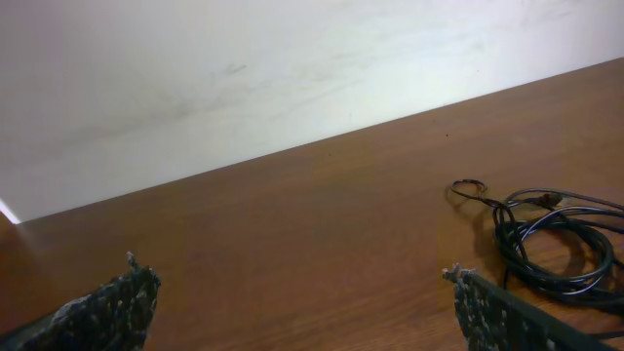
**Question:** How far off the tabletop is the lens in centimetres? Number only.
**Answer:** 24.8

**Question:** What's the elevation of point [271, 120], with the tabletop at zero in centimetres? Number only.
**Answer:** 6.4

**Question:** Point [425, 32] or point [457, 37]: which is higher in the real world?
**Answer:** point [425, 32]

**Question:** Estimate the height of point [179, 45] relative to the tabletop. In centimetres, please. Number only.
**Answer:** 23.1

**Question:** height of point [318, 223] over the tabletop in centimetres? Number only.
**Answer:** 0.0

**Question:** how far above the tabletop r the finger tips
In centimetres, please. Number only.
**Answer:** 17.4

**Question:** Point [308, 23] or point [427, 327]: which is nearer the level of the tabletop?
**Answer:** point [427, 327]

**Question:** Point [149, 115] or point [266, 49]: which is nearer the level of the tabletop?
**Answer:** point [149, 115]

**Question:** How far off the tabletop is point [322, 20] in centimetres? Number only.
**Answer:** 20.9

